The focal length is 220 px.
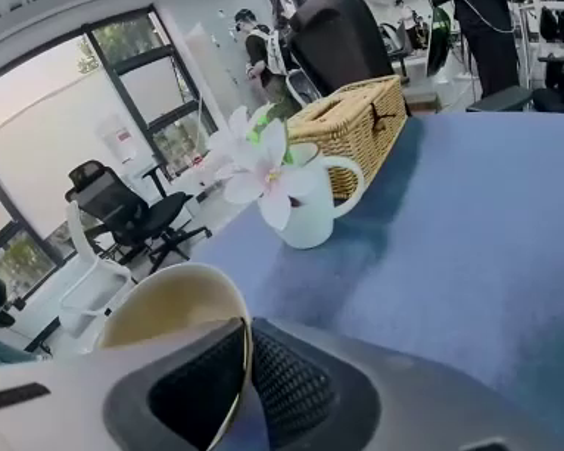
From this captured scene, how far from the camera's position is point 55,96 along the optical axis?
4.822 feet

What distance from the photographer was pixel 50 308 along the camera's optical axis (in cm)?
163.5

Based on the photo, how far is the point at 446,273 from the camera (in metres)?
0.16

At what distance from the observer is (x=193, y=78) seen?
2.51m

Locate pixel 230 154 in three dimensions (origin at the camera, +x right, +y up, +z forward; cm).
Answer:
(-3.9, 5.5, 16.1)

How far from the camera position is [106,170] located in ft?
5.13

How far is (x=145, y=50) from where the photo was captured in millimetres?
2053

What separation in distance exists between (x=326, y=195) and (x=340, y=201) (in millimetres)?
84

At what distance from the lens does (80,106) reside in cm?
169.9

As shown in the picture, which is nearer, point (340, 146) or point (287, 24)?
point (340, 146)

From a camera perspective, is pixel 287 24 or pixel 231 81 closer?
pixel 287 24

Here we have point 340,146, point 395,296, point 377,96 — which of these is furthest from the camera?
point 377,96

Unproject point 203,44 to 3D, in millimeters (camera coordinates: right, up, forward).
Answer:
(-836, 2074, 1992)

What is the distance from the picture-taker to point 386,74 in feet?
1.28

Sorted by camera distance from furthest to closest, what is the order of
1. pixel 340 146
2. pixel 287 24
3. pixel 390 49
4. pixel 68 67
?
1. pixel 390 49
2. pixel 68 67
3. pixel 287 24
4. pixel 340 146

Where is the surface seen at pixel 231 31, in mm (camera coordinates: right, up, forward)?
(-525, 2296, 2055)

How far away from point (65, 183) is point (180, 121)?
5.443 feet

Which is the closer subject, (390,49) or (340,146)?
(340,146)

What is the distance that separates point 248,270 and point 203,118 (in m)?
3.19

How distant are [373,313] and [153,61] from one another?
3.44 meters

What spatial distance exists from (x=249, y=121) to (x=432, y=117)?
1.329 feet

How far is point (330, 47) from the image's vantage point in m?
0.48

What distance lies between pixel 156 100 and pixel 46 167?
1583mm
